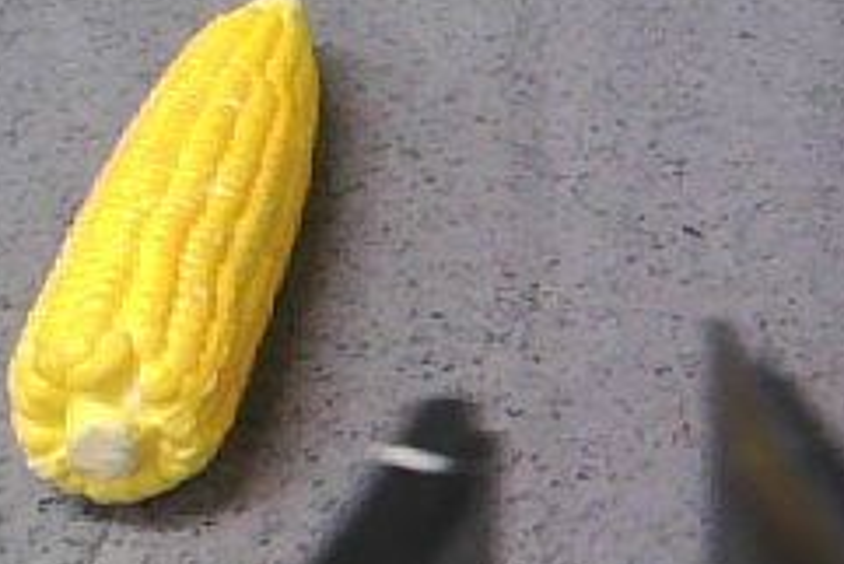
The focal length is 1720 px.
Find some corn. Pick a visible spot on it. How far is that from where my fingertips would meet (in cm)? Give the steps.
Where the fingertips would meet: pixel (621, 516), depth: about 11.7 cm
Corn: pixel (134, 362), depth: about 35.6 cm
Forward = object depth - fingertip depth = 35.6 - 11.7 = 23.9 cm
Right of the fingertips: about -9.4 cm
Down from the fingertips: about 3.4 cm
Total distance = sqrt(forward^2 + right^2 + down^2) = sqrt(23.9^2 + (-9.4)^2 + 3.4^2) = 25.9 cm
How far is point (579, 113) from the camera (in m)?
0.496
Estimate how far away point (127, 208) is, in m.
0.387
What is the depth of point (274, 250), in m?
0.409
